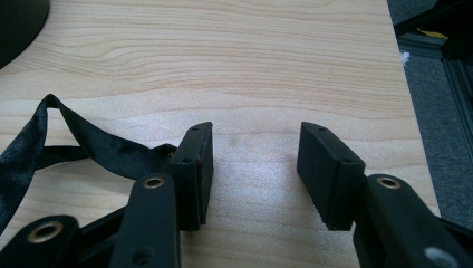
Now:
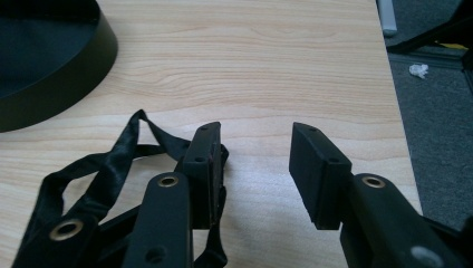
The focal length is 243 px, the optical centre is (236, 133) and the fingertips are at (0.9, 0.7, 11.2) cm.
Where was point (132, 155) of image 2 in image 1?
[36, 161]
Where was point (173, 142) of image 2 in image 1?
[105, 141]
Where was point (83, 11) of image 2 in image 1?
out of view
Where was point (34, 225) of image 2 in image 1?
out of view
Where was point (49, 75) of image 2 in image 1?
out of view
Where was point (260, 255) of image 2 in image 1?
out of view
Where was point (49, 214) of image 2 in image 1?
out of view
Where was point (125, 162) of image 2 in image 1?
[27, 169]
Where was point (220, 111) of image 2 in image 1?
[181, 97]
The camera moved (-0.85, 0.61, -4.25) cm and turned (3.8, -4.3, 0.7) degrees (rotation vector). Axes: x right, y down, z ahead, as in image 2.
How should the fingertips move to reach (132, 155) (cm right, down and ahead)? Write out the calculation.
Same point in image 1: (36, 161)
Lens distortion: small
With the camera's turn undone = (36, 161) rotated by (-3.8, 4.3, -0.7) degrees = (64, 178)
Disparity in x = 64 - 132 = -68 px
Pixels from centre = 64 - 236 = -172 px
Depth = (focal length * move right - pixels from centre * move ahead) / disparity = (243 * (-0.85) - (-172) * (-4.25)) / (-68) = (-206.55 - 731) / (-68) = -937.55 / (-68) = 13.8 cm
Right of the camera = (x - centre x) * depth / focal length = (132 - 236) * 13.8 / 243 = -5.9 cm
Down from the camera = (y - centre y) * depth / focal length = (155 - 133) * 13.8 / 243 = 1.2 cm
Offset = (right, down, depth) - fingertips = (-5.9, 1.2, 13.8) - (0.9, 0.7, 11.2) = (-6.8, 0.5, 2.6) cm
Would closing now pinch that exact spot? no
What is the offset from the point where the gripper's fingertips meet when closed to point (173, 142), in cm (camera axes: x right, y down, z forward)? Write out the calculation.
Same point in image 1: (105, 141)
Lens distortion: small
With the camera's turn undone = (105, 141) rotated by (-3.8, 4.3, -0.7) degrees = (127, 158)
Disparity in x = 127 - 173 = -46 px
Pixels from centre = 127 - 236 = -109 px
Depth = (focal length * move right - pixels from centre * move ahead) / disparity = (243 * (-0.85) - (-109) * (-4.25)) / (-46) = (-206.55 - 463.25) / (-46) = -669.8 / (-46) = 14.6 cm
Right of the camera = (x - centre x) * depth / focal length = (173 - 236) * 14.6 / 243 = -3.8 cm
Down from the camera = (y - centre y) * depth / focal length = (142 - 133) * 14.6 / 243 = 0.5 cm
Offset = (right, down, depth) - fingertips = (-3.8, 0.5, 14.6) - (0.9, 0.7, 11.2) = (-4.7, -0.2, 3.4) cm
Would closing now pinch that exact spot? no
